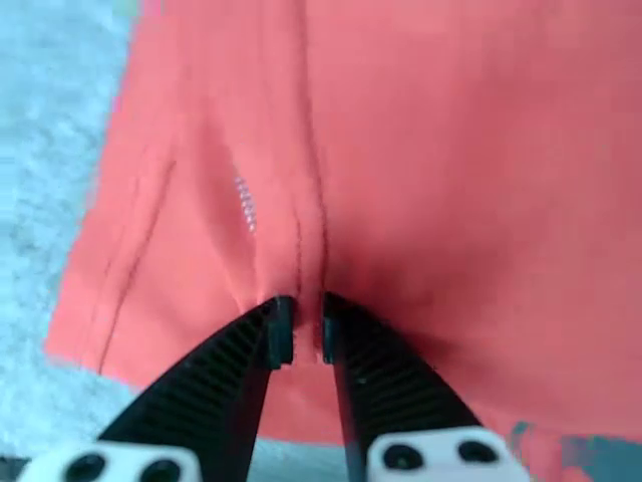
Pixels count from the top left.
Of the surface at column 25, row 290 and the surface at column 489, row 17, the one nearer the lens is the surface at column 489, row 17.
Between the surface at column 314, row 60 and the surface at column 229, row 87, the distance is 2.0 centimeters.
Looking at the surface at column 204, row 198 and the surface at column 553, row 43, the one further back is the surface at column 204, row 198.
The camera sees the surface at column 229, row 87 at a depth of 10.0 centimeters.
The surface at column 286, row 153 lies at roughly 10.5 centimeters from the camera.
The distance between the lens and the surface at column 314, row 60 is 9.5 centimeters.
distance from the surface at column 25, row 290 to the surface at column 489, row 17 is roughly 14.8 centimeters
